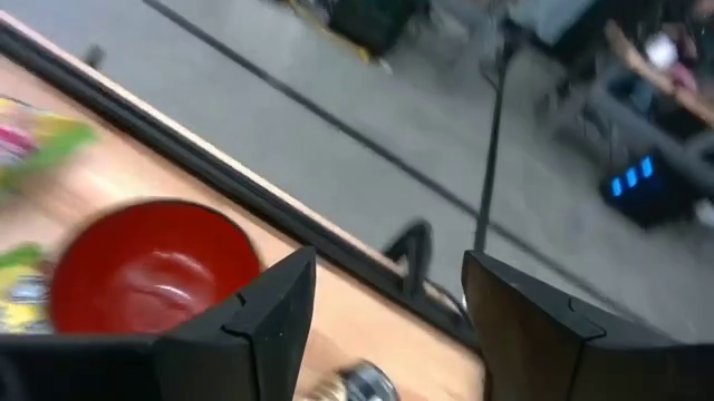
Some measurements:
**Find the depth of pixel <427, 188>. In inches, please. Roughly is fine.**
79 inches

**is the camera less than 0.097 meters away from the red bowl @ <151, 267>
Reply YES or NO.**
NO

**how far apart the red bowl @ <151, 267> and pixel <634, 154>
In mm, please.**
3940 millimeters

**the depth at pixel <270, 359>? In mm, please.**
68 millimeters

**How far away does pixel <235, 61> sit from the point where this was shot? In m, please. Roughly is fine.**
1.97 meters

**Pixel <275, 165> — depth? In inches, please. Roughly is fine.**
64 inches

